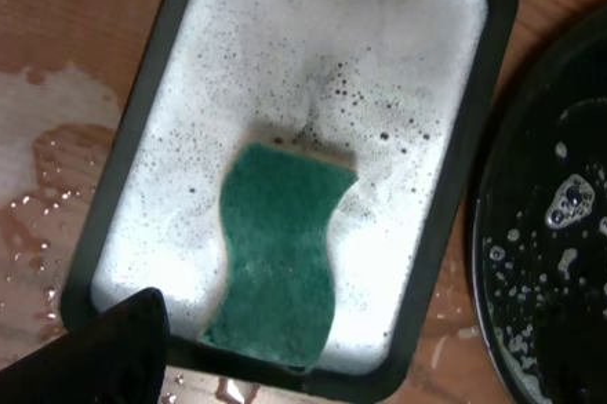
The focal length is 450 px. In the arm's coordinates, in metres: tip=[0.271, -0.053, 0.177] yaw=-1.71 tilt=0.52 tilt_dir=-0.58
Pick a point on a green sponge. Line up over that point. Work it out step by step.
Green sponge: pixel (280, 251)
Spot straight below the gripper: (281, 219)
Error right in the picture: about -0.001 m
Error up in the picture: about -0.017 m
Picture right, in the arm's axes = (cos(yaw), sin(yaw)) = (cos(-1.71), sin(-1.71)) = (-0.139, -0.990)
Picture up, in the arm's axes = (-sin(yaw), cos(yaw)) = (0.990, -0.139)
Move = error right * picture right + error up * picture up = -0.001 * (-0.139, -0.990) + (-0.017) * (0.990, -0.139) = (-0.017, 0.003) m
New position = tip + move = (0.271, -0.053) + (-0.017, 0.003) = (0.254, -0.050) m
Distance to move = sqrt((-0.017)^2 + 0.003^2) = 0.017 m
Lined up already (within 0.02 m)? 0.017 < 0.02, so yes
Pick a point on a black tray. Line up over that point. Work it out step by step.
Black tray: pixel (530, 170)
Spot straight below the gripper: (281, 219)
Error right in the picture: about 0.171 m
Error up in the picture: about 0.027 m
Picture right, in the arm's axes = (cos(yaw), sin(yaw)) = (cos(-1.71), sin(-1.71)) = (-0.139, -0.990)
Picture up, in the arm's axes = (-sin(yaw), cos(yaw)) = (0.990, -0.139)
Move = error right * picture right + error up * picture up = 0.171 * (-0.139, -0.990) + 0.027 * (0.990, -0.139) = (0.003, -0.173) m
New position = tip + move = (0.271, -0.053) + (0.003, -0.173) = (0.274, -0.226) m
Distance to move = sqrt(0.003^2 + (-0.173)^2) = 0.173 m
Lined up already (within 0.02 m)? 0.173 >= 0.02, so no
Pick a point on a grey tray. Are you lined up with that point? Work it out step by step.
Grey tray: pixel (494, 39)
Spot straight below the gripper: (281, 219)
Error right in the picture: about 0.139 m
Error up in the picture: about 0.114 m
Picture right, in the arm's axes = (cos(yaw), sin(yaw)) = (cos(-1.71), sin(-1.71)) = (-0.139, -0.990)
Picture up, in the arm's axes = (-sin(yaw), cos(yaw)) = (0.990, -0.139)
Move = error right * picture right + error up * picture up = 0.139 * (-0.139, -0.990) + 0.114 * (0.990, -0.139) = (0.094, -0.153) m
New position = tip + move = (0.271, -0.053) + (0.094, -0.153) = (0.365, -0.206) m
Distance to move = sqrt(0.094^2 + (-0.153)^2) = 0.180 m
Lined up (within 0.02 m)? 0.180 >= 0.02, so no
